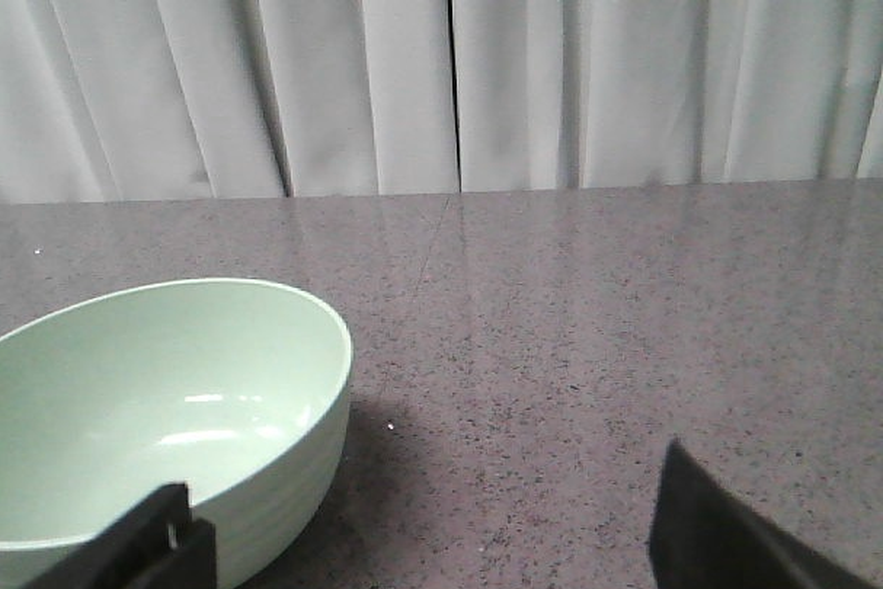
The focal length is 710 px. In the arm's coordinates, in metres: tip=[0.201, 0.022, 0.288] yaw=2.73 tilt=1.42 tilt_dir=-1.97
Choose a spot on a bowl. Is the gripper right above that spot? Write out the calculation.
Bowl: pixel (141, 413)
Where the gripper would land: below the picture
Offset right in the picture ≈ -0.174 m
Offset up in the picture ≈ 0.249 m
Picture right, in the arm's axes = (cos(yaw), sin(yaw)) = (cos(2.73), sin(2.73)) = (-0.916, 0.400)
Picture up, in the arm's axes = (-sin(yaw), cos(yaw)) = (-0.400, -0.916)
Move = offset right * picture right + offset up * picture up = -0.174 * (-0.916, 0.400) + 0.249 * (-0.400, -0.916) = (0.060, -0.298) m
Target = tip + move = (0.201, 0.022) + (0.060, -0.298) = (0.261, -0.276) m
Length of the move = sqrt(0.060^2 + (-0.298)^2) = 0.304 m
Lined up (within 0.02 m)? 0.304 >= 0.02, so no
